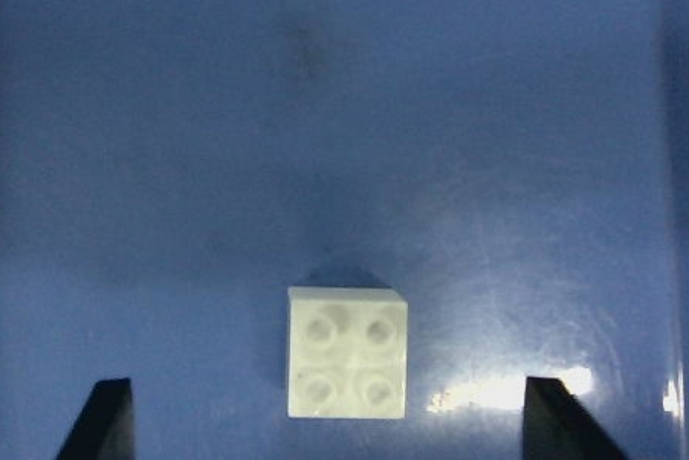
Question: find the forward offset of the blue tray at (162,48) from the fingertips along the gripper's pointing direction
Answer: 5.7 cm

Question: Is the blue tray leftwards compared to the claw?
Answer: Yes

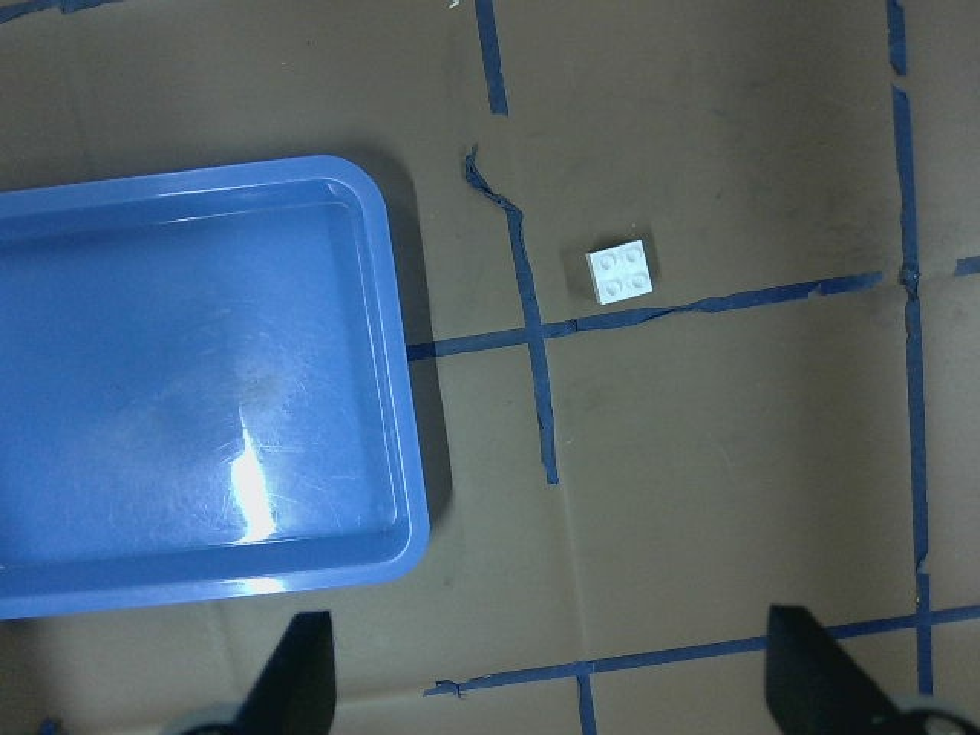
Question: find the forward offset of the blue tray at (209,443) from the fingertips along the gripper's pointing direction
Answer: 30.6 cm

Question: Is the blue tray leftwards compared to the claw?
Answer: Yes

